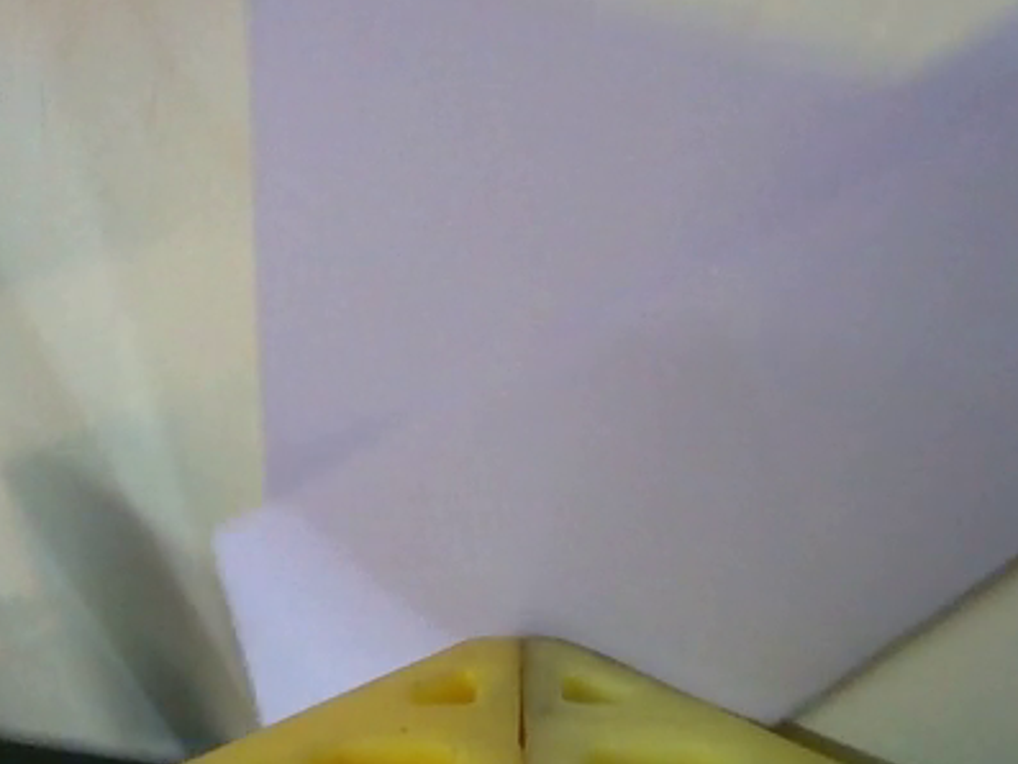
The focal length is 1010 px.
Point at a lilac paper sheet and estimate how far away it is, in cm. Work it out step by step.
Location: (816, 437)
Opposite edges: (730, 260), (950, 600)
Apparent size = sqrt((950 - 730)^2 + (600 - 260)^2) = 405 px
Physical size ≈ 2.6 cm
Depth = focal length * physical size / apparent size = 1010 * 2.6 / 405 = 6.5 cm
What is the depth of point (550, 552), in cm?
9.1
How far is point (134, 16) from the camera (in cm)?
11.7
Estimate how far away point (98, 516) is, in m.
0.19
